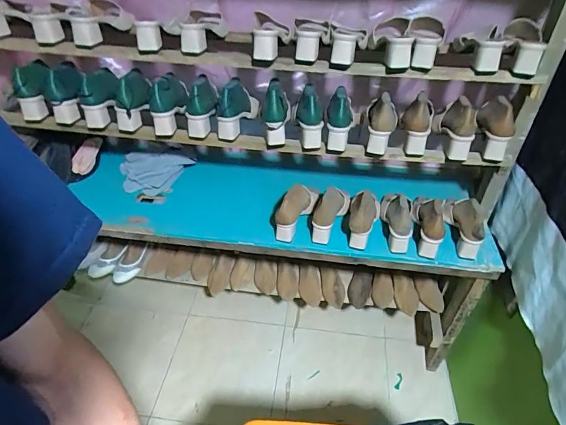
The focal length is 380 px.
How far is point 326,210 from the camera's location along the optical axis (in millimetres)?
1087

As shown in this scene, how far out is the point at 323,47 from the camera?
37.27 inches

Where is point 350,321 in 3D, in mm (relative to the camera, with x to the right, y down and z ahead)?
(289, 467, 1643)

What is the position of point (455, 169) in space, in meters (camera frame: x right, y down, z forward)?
(0.647, -0.160, 1.421)

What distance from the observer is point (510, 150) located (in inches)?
39.80

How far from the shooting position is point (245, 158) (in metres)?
1.445

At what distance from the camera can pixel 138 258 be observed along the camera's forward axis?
4.935 feet

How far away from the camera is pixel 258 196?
4.083ft

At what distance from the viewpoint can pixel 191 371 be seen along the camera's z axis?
1491mm

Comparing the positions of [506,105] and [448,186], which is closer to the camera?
[506,105]

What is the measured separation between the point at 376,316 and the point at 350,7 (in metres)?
1.198

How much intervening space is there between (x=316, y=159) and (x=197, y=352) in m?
0.898

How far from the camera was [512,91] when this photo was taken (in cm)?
116.5

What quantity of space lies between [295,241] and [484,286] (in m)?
0.577

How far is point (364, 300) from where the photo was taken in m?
1.397

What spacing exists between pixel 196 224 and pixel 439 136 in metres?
0.729

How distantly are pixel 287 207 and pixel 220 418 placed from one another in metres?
0.813

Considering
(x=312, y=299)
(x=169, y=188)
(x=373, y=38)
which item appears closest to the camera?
(x=373, y=38)

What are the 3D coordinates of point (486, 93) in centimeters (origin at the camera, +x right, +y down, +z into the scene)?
(62.9, -36.6, 116.9)

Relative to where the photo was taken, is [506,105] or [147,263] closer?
[506,105]

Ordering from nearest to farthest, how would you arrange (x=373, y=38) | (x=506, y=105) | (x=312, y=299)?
(x=506, y=105)
(x=373, y=38)
(x=312, y=299)

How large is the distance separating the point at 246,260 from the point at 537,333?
958 millimetres

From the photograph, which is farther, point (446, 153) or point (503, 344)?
point (503, 344)
